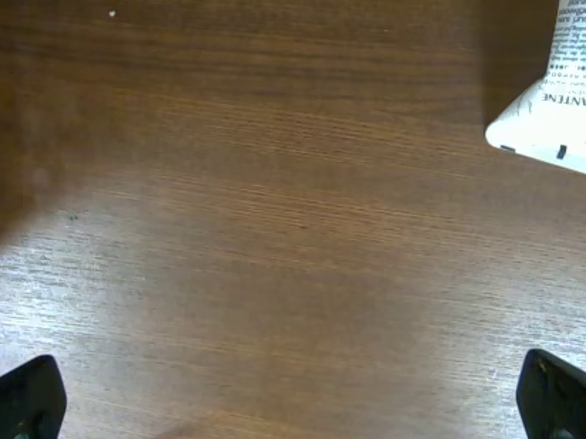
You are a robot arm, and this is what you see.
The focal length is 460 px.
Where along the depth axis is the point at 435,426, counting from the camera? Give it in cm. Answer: Around 31.7 cm.
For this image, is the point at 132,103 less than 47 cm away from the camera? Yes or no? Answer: Yes
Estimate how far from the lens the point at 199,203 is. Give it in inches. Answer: Around 11.1 in.
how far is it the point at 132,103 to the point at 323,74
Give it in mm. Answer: Close to 111 mm.
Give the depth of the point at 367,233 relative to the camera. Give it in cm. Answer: Around 27.8 cm.
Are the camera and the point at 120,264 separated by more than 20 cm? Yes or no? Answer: Yes
